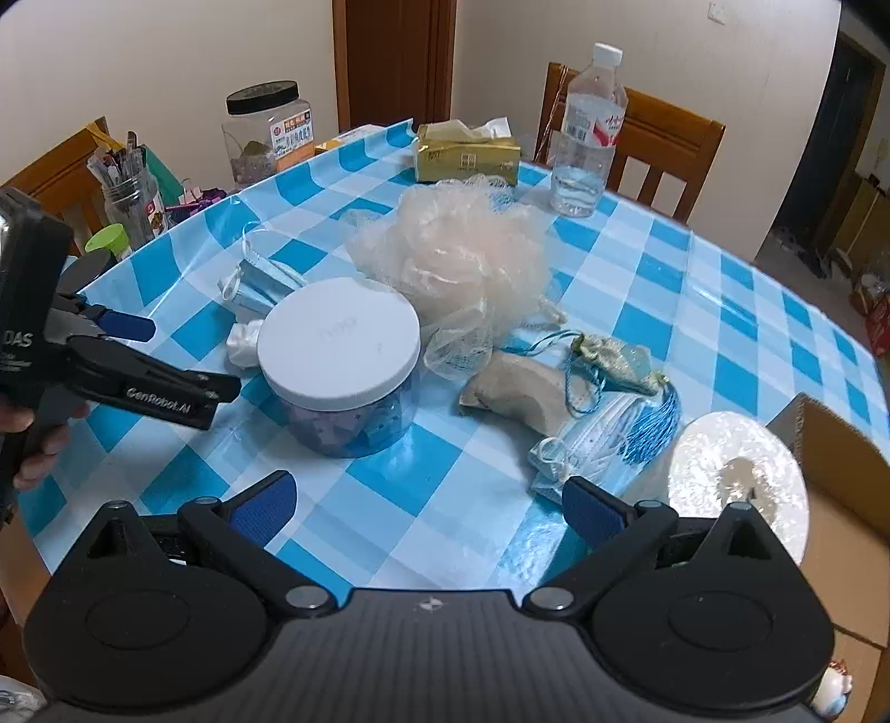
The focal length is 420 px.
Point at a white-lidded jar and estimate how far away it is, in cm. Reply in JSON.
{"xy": [338, 350], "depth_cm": 23.1}
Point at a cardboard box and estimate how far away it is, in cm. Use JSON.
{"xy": [495, 157], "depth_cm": 47.2}
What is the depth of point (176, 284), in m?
0.36
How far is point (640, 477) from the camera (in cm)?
19.6
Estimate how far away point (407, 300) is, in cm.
25.7
